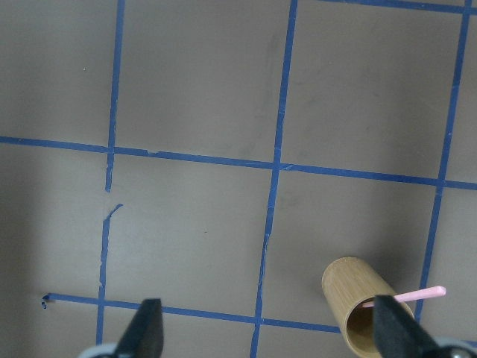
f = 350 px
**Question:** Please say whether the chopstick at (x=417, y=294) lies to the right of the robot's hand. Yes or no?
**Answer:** yes

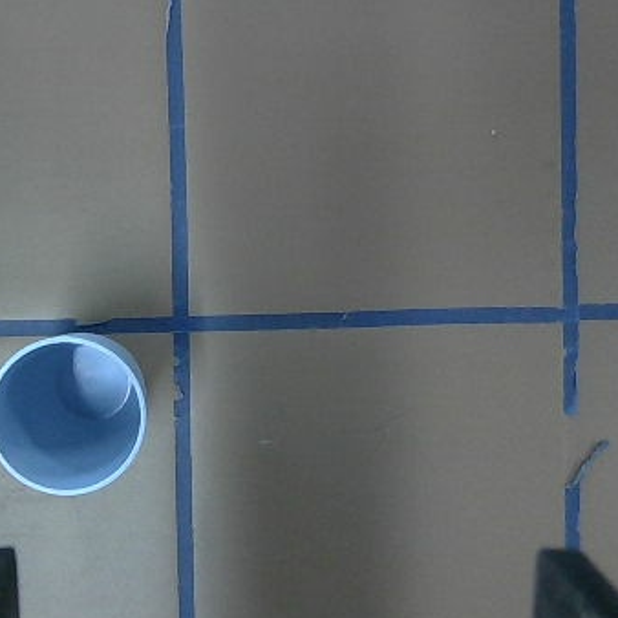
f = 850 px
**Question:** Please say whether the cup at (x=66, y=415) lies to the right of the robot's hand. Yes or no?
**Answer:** no

